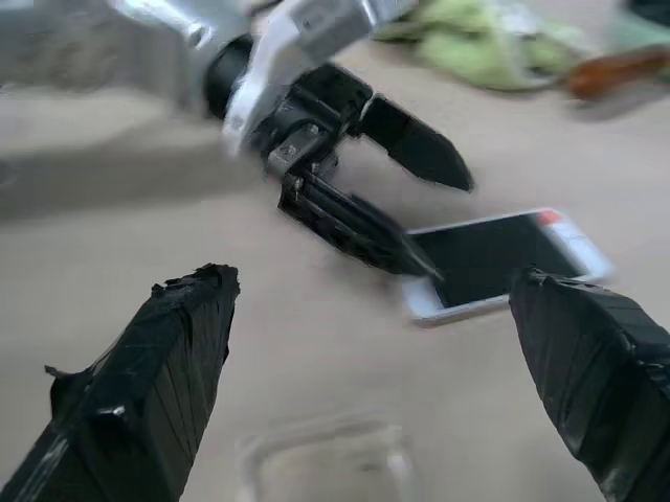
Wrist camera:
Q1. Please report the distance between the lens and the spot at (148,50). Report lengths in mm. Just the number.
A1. 203

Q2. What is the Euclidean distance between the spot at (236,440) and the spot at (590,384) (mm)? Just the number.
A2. 125

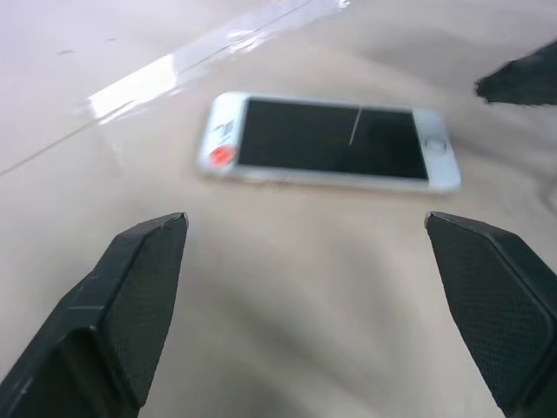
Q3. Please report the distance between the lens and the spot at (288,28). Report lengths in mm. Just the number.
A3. 232

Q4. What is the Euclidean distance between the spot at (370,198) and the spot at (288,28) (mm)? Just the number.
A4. 150

